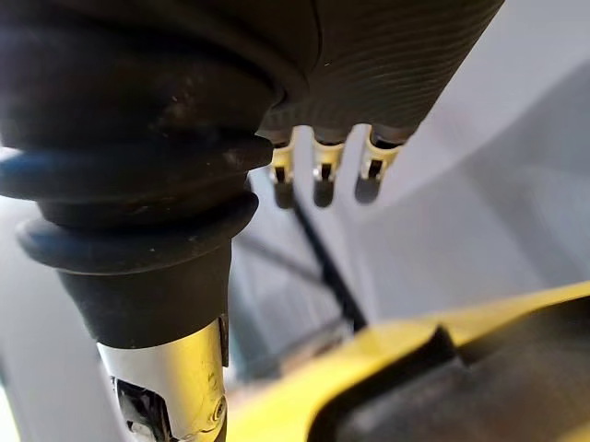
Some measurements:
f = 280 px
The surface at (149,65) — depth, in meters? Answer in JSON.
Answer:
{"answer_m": 0.04}
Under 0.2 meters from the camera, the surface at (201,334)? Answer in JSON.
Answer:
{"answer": true}
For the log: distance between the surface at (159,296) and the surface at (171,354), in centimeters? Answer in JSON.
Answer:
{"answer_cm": 2}
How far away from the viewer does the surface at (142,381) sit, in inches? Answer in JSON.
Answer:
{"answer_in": 3}
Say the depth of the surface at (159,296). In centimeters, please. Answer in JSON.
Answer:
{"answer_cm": 7}
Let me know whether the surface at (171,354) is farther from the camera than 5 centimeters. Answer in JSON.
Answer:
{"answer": true}
